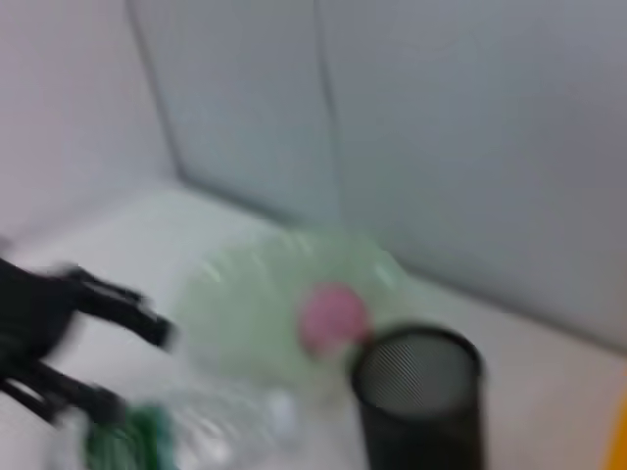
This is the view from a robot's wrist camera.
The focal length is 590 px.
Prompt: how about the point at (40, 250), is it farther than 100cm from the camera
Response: no

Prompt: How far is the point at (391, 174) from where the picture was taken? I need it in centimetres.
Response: approximately 59.8cm

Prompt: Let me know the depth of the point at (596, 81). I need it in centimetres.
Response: approximately 41.0cm

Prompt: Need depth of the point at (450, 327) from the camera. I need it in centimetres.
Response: approximately 55.7cm

